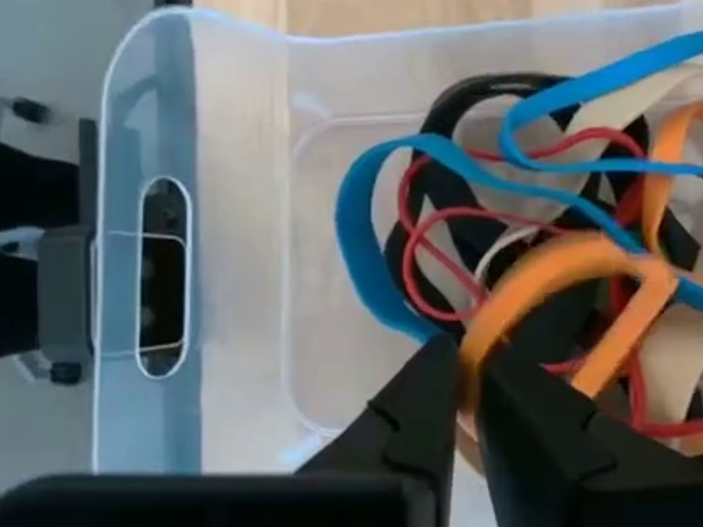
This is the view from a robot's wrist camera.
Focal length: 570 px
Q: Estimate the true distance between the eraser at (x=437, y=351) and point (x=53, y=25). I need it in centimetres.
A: I can't answer that: there isn't an eraser in the photo.
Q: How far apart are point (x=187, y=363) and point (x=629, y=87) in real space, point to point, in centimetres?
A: Approx. 18.6cm
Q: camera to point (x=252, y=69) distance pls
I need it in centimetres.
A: Approx. 22.6cm
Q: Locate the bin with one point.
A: (x=221, y=205)
